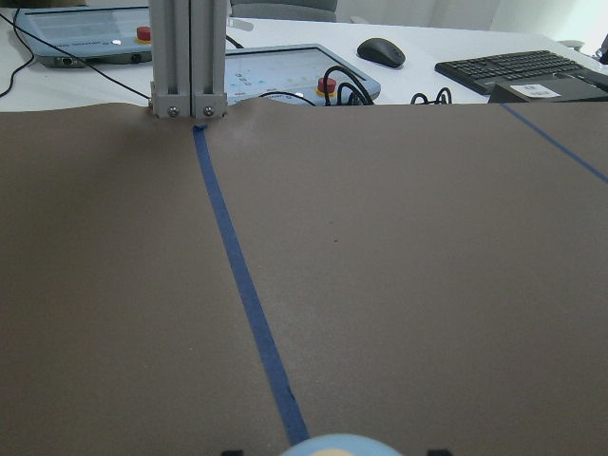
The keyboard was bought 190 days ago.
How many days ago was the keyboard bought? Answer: 190 days ago
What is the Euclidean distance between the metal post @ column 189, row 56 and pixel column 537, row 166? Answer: 13.8 inches
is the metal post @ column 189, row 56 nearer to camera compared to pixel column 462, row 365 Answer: no
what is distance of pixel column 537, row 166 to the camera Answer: 17.5 inches
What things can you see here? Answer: Brown tabletop, blue tape, metal post, mouse, keyboard, cables, devices with red buttons
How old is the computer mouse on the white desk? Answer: I can't tell the mouse's age from a photo.
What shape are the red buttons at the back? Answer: Round
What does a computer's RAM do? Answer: It temporarily holds the data and programs the computer is currently using.
